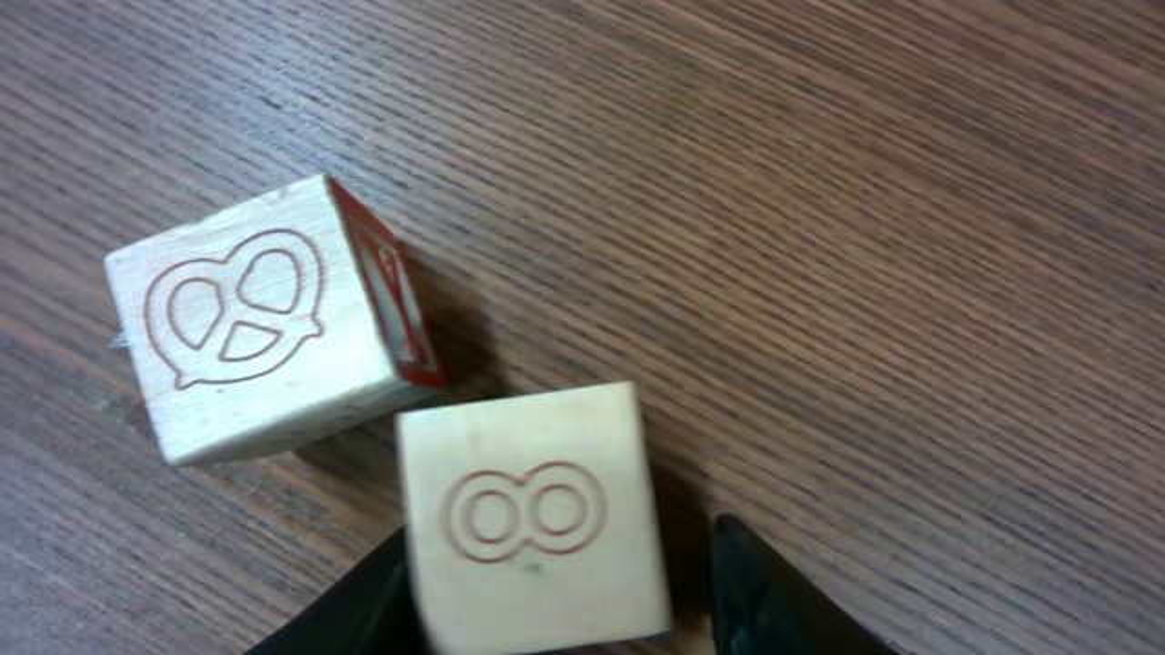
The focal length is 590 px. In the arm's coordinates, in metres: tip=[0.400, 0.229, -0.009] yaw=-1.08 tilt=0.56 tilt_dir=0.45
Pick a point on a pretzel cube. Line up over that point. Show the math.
Pretzel cube: at (264, 319)
Going straight down, the gripper lands at: (575, 542)
Offset right in the picture ≈ -0.039 m
Offset up in the picture ≈ 0.032 m
Picture right, in the arm's axes = (cos(yaw), sin(yaw)) = (cos(-1.08), sin(-1.08)) = (0.471, -0.882)
Picture up, in the arm's axes = (-sin(yaw), cos(yaw)) = (0.882, 0.471)
Move = offset right × picture right + offset up × picture up = -0.039 × (0.471, -0.882) + 0.032 × (0.882, 0.471) = (0.010, 0.049) m
New position = tip + move = (0.400, 0.229) + (0.010, 0.049) = (0.410, 0.278) m
Distance to move = √(0.010² + 0.049²) = 0.050 m
Lined up already (within 0.02 m)? 0.050 ≥ 0.02, so no
